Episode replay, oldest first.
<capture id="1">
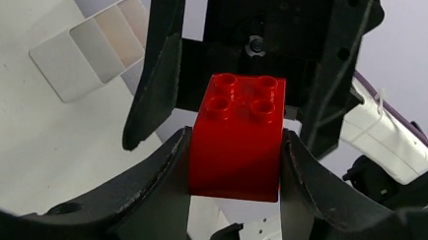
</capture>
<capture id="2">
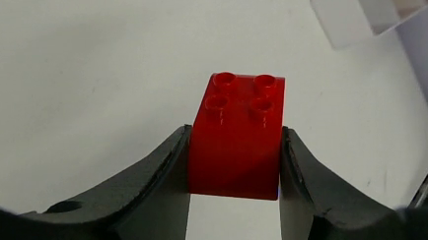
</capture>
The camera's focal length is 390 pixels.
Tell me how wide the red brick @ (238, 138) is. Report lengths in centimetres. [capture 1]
Close to 3.1 cm.

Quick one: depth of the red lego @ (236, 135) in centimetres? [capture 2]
Around 13.2 cm.

